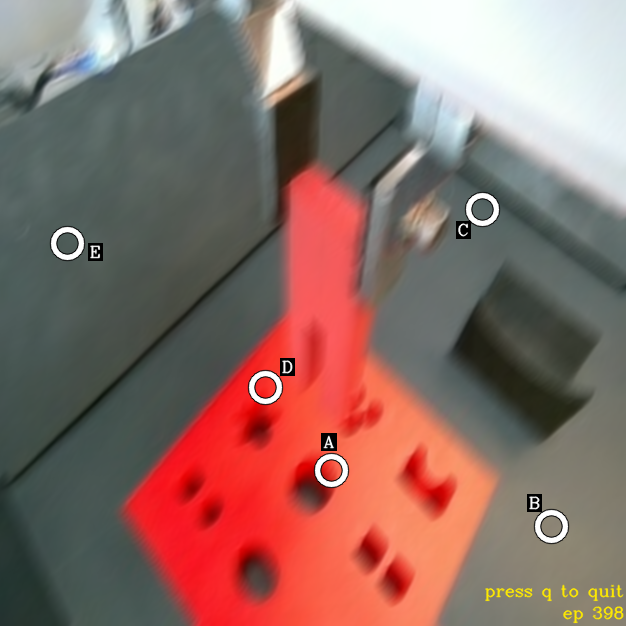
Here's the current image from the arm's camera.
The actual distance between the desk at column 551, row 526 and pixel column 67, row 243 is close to 52 cm.
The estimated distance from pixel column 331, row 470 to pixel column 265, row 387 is 8 cm.
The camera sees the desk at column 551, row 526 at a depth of 37 cm.
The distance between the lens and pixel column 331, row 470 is 33 cm.
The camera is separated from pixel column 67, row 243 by 38 cm.
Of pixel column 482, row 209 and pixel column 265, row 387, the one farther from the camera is pixel column 482, row 209.
